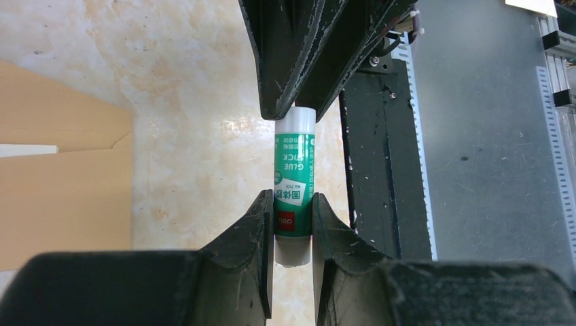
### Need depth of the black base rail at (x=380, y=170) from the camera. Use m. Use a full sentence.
In camera coordinates, the black base rail at (x=380, y=170) has a depth of 0.379 m.

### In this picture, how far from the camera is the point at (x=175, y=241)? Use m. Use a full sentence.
From the lens, the point at (x=175, y=241) is about 0.268 m away.

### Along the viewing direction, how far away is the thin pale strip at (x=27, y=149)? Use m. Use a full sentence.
Along the camera's viewing axis, the thin pale strip at (x=27, y=149) is 0.232 m out.

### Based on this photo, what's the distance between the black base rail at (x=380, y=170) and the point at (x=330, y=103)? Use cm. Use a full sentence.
A string stretched from the black base rail at (x=380, y=170) to the point at (x=330, y=103) would measure 25.7 cm.

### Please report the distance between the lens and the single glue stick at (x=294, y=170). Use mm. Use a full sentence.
From the viewpoint of this photo, the single glue stick at (x=294, y=170) is 133 mm away.

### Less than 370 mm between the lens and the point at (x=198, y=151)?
yes

